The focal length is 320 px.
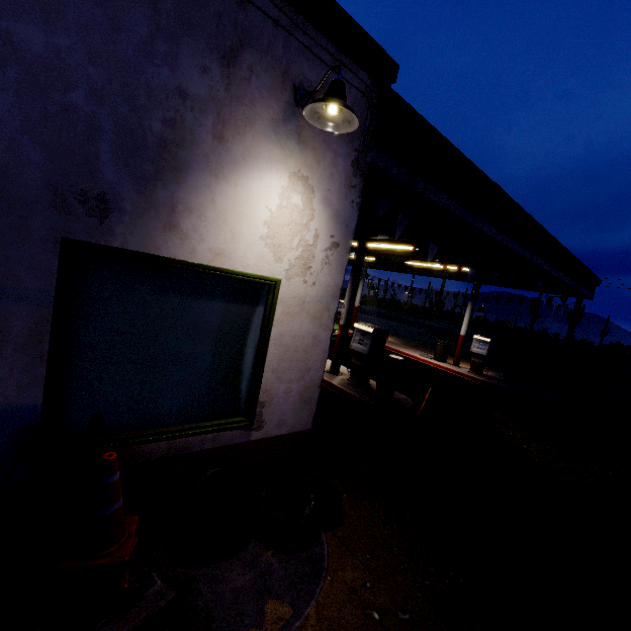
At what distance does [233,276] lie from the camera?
116 inches

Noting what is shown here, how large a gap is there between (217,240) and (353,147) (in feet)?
6.05

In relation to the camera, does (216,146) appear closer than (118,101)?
No

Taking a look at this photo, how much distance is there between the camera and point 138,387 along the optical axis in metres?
2.68

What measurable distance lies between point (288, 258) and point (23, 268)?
6.58 ft

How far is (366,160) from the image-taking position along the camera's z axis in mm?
3645

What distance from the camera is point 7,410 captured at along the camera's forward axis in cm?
214

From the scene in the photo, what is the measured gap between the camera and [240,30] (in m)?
2.54

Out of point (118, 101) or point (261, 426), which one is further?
point (261, 426)

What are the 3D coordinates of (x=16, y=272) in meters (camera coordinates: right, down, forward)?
(-1.86, -0.27, 2.03)

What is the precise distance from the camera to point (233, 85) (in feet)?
8.50

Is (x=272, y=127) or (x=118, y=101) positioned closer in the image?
(x=118, y=101)

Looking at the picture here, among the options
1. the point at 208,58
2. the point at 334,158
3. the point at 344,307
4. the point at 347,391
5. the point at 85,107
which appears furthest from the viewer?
the point at 344,307

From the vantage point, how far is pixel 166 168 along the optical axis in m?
2.42

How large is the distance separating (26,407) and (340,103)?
122 inches

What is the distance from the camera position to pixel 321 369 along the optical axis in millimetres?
3907

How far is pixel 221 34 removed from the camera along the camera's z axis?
2.47 m

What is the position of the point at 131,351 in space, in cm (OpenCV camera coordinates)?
(-147, 29, 259)

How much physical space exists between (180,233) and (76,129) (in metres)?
0.85

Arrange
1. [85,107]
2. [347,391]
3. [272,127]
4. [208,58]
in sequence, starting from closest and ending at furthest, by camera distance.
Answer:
1. [85,107]
2. [208,58]
3. [272,127]
4. [347,391]

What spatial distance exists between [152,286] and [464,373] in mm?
12775

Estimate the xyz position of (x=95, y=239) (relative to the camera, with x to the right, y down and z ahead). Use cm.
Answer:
(-152, -53, 225)

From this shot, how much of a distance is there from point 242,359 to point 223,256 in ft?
3.42
